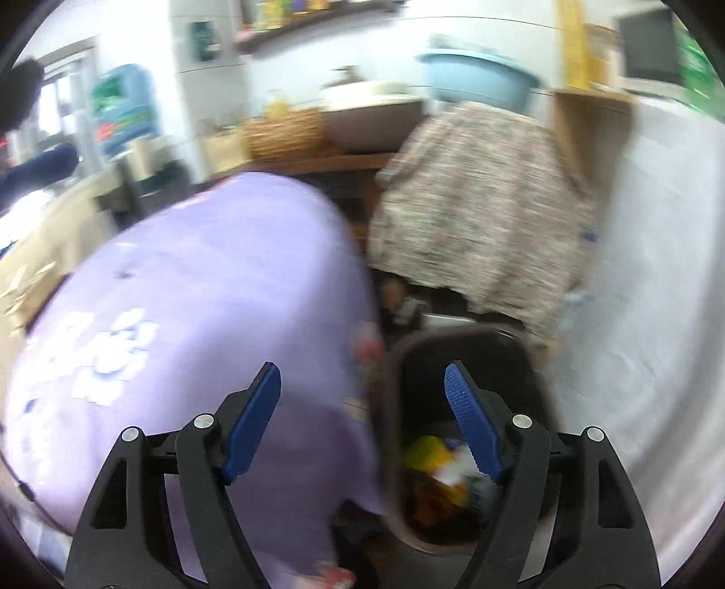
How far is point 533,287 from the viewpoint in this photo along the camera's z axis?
0.684 meters

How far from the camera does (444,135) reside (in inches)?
21.07

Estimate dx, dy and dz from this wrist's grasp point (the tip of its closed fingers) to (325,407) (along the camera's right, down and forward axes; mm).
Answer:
(-29, 49, 66)

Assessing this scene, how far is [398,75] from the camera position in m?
0.813

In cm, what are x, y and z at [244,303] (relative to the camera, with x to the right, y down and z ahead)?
(-9.7, 0.9, 21.3)

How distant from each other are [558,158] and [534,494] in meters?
0.712

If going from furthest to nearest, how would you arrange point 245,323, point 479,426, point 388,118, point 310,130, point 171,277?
point 310,130, point 388,118, point 171,277, point 245,323, point 479,426

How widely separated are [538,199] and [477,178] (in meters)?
0.162

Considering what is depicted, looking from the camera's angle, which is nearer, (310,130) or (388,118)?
(388,118)

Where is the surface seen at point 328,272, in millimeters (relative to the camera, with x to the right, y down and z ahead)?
(-31, -18, 248)

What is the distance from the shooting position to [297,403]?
17.9cm

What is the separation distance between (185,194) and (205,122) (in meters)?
0.321

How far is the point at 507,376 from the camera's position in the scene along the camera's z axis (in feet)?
1.303

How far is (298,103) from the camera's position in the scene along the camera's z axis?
99.1cm

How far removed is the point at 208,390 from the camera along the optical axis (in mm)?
153

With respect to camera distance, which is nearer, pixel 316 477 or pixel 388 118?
pixel 316 477

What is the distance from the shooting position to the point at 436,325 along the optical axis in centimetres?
98.5

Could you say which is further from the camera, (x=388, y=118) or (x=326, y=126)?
(x=326, y=126)

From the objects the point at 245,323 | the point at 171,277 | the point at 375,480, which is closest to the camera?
the point at 245,323

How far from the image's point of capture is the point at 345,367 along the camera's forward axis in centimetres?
22.4

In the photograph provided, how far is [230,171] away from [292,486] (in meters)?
1.026

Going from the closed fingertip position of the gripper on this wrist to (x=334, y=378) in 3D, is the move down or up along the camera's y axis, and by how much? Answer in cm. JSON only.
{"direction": "down", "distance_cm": 2.8}

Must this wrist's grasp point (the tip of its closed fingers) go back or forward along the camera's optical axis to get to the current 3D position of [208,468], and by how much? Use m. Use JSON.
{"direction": "back", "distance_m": 0.078}

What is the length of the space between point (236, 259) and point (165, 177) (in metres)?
0.898

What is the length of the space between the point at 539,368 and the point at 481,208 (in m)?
0.430

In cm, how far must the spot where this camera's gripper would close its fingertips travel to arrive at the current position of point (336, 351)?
9.3

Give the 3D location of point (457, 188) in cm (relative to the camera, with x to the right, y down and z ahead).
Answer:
(22.3, -24.6, 59.9)
